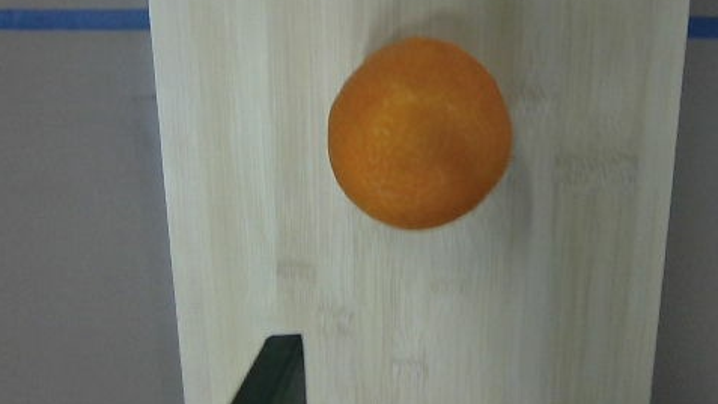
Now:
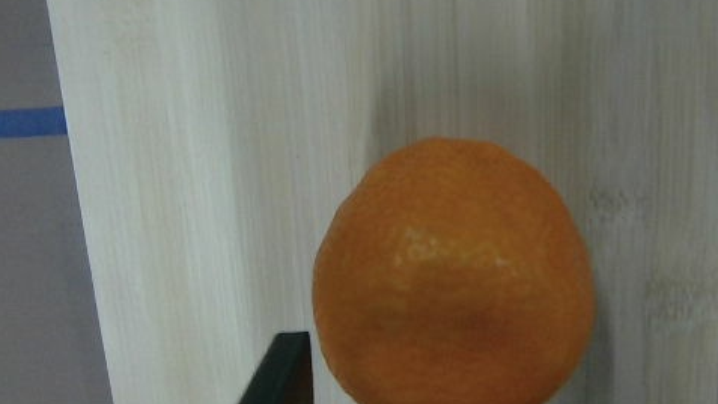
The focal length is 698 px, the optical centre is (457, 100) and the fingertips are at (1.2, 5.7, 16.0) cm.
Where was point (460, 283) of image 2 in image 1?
[424, 118]
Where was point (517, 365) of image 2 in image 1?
[456, 174]
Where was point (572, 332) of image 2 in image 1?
[493, 156]
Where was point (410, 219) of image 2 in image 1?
[393, 78]
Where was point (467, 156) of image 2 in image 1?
[433, 46]
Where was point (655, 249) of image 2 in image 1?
[563, 132]
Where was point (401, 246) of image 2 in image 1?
[387, 94]
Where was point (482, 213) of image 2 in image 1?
[440, 78]
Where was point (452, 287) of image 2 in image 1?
[418, 121]
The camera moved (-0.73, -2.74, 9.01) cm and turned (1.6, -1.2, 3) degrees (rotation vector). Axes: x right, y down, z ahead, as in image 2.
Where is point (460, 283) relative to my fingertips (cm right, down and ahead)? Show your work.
Same point in image 1: (424, 118)
Lens distortion: small
Without the rotation = (424, 118) rotated by (-1.6, 1.2, -3) degrees = (440, 139)
Shift in y = 139 - 283 = -144 px
Pixels from centre = 139 - 100 = 39 px
Depth = (focal length * move down - pixels from centre * move ahead) / shift = (698 * (-2.74) - 39 * 9.01) / (-144) = (-1912.52 - 351.39) / (-144) = -2263.91 / (-144) = 15.7 cm
Right of the camera = (x - centre x) * depth / focal length = (460 - 457) * 15.7 / 698 = 0.1 cm
Down from the camera = (y - centre y) * depth / focal length = (283 - 100) * 15.7 / 698 = 4.1 cm
Offset = (right, down, depth) - fingertips = (0.1, 4.1, 15.7) - (1.2, 5.7, 16.0) = (-1.1, -1.6, -0.3) cm
Is that point where the fingertips would close? maybe
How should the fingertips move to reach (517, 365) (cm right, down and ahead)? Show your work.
Same point in image 1: (456, 174)
Lens distortion: small
Without the rotation = (456, 174) rotated by (-1.6, 1.2, -3) degrees = (475, 193)
Shift in y = 193 - 365 = -172 px
Pixels from centre = 193 - 100 = 93 px
Depth = (focal length * move down - pixels from centre * move ahead) / shift = (698 * (-2.74) - 93 * 9.01) / (-172) = (-1912.52 - 837.93) / (-172) = -2750.45 / (-172) = 16.0 cm
Right of the camera = (x - centre x) * depth / focal length = (517 - 457) * 16.0 / 698 = 1.4 cm
Down from the camera = (y - centre y) * depth / focal length = (365 - 100) * 16.0 / 698 = 6.1 cm
Offset = (right, down, depth) - fingertips = (1.4, 6.1, 16.0) - (1.2, 5.7, 16.0) = (0.2, 0.4, 0.0) cm
Is that point where the fingertips would close? yes
